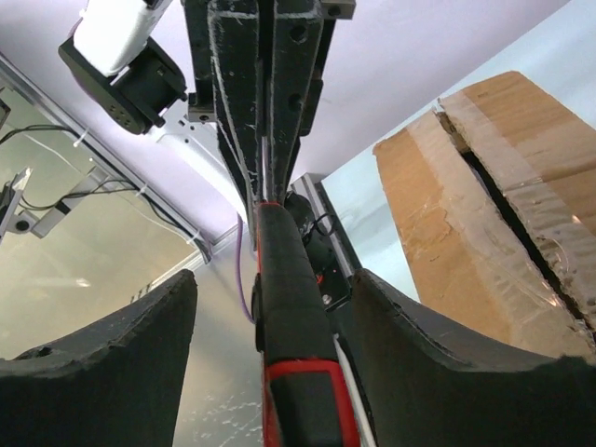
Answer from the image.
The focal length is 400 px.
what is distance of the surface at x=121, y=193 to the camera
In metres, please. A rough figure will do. That's 0.86 m.
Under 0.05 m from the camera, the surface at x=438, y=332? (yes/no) no
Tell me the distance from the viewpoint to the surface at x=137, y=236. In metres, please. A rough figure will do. 0.95 m from the camera.
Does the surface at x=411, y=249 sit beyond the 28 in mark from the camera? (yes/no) no
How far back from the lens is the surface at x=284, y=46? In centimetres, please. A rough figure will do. About 18 cm.
